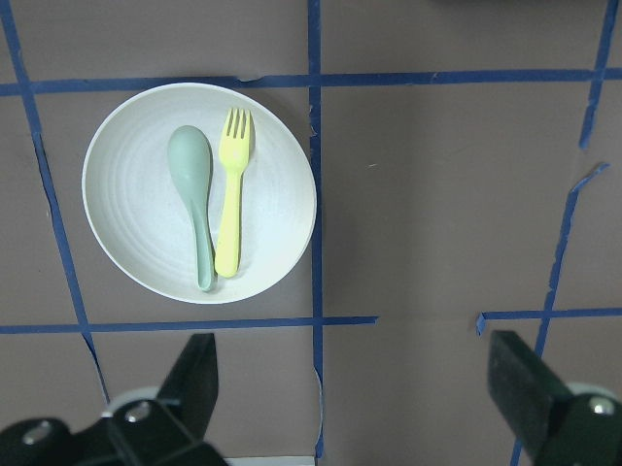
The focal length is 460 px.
Q1. Which one, up or down in the camera frame, makes the tool point straight at the grey-green spoon at 189,145?
A1. up

Q2. How much farther forward along the gripper's axis is the grey-green spoon at 189,145 than the fingertips in centimeters?
A2. 23.7 cm

Q3. Is the grey-green spoon at 189,145 right of the gripper or left of it?
A3. left

